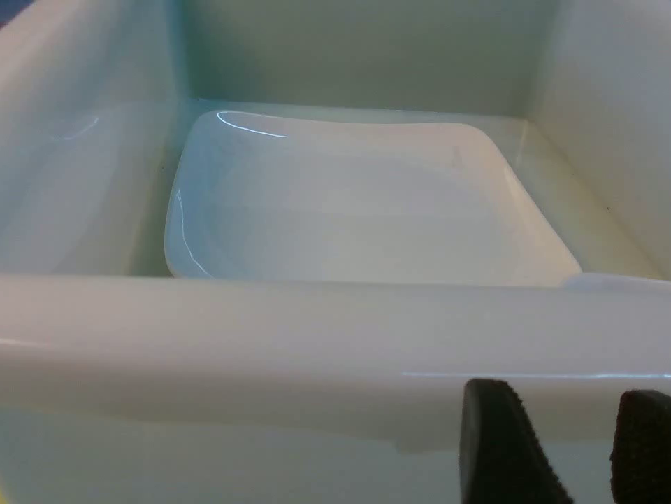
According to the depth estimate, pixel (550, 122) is 21.0 in from the camera.
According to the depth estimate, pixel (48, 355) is 4.4 in from the camera.
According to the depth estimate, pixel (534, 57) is 21.3 in from the camera.
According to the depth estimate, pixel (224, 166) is 17.3 in from the camera.
